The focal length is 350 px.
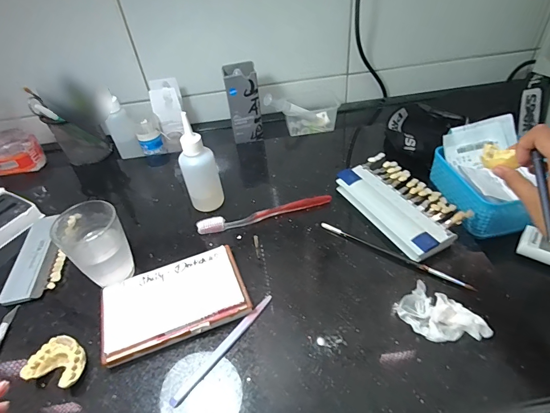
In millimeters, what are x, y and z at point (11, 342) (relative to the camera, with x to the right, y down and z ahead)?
(-290, 150, 387)

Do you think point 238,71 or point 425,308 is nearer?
point 425,308

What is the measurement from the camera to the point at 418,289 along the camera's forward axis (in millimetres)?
382

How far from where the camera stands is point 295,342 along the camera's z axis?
1.172 ft

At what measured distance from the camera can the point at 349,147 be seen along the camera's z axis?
79.5cm

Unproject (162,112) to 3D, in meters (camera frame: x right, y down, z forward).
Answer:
(-0.203, -0.169, 0.632)

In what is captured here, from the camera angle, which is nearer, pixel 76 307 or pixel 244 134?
pixel 76 307

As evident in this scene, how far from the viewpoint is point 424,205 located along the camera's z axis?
45.6 centimetres

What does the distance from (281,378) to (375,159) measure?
1.117 ft

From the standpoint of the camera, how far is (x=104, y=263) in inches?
15.40

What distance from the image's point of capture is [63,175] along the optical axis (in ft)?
2.474

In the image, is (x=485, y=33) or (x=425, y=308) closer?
(x=425, y=308)

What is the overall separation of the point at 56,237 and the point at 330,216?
0.330 metres

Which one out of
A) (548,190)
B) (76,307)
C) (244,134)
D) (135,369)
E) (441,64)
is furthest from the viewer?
(441,64)

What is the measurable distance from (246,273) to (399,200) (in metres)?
0.223

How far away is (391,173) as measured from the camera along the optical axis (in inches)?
19.89

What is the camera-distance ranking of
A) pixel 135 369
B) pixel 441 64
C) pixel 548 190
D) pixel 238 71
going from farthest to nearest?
pixel 441 64
pixel 238 71
pixel 135 369
pixel 548 190

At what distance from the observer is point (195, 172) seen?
47.3 centimetres

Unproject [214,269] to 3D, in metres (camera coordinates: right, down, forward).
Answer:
(-0.071, 0.073, 0.411)

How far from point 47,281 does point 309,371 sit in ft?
1.109

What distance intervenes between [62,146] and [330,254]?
555 millimetres

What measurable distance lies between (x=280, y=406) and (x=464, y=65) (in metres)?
0.746

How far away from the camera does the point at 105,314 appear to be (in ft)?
1.242
